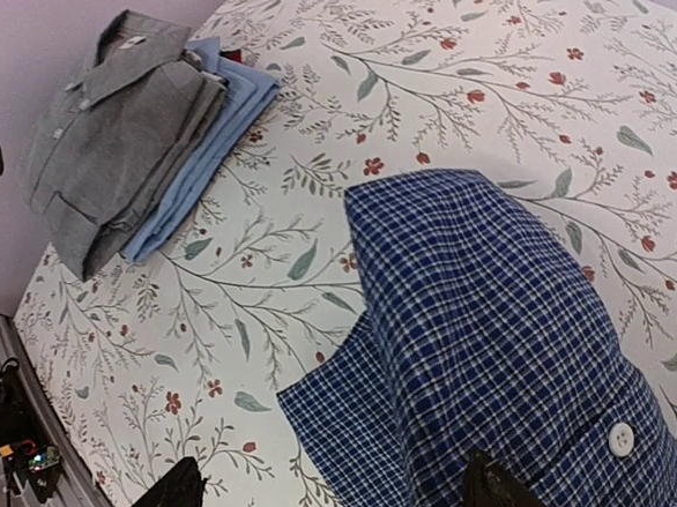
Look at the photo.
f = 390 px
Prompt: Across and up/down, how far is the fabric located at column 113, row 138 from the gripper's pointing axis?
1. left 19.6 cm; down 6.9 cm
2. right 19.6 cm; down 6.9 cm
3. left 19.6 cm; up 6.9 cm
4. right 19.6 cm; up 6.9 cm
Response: 3

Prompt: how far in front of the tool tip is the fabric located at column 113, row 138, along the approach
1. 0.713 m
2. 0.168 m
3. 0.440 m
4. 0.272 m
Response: 4

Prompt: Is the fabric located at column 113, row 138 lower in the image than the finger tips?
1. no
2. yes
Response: 1

